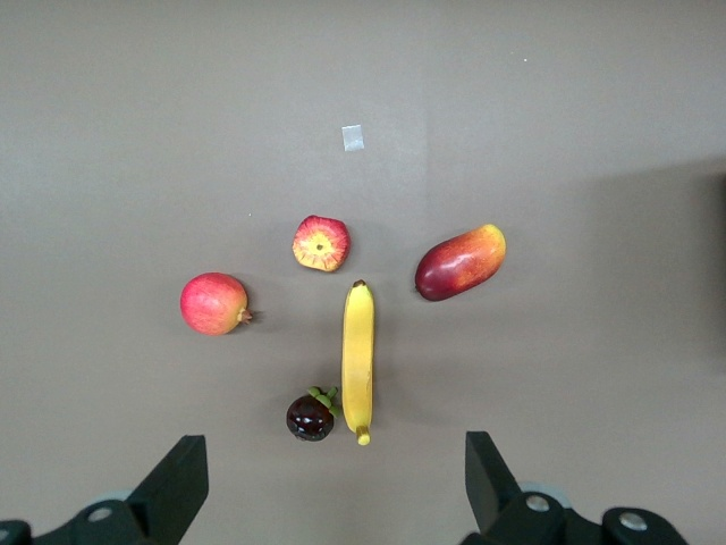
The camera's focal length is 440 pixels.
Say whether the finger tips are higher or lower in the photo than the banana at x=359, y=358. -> Lower
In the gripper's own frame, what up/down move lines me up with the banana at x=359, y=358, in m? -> down by 0.07
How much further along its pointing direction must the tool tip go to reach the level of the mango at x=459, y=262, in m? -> 0.35
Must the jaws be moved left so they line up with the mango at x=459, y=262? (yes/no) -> No
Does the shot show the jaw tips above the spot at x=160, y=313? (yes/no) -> No
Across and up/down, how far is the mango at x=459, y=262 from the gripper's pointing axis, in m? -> right by 0.12; up by 0.05
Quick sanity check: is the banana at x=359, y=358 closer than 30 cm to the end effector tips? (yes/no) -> No
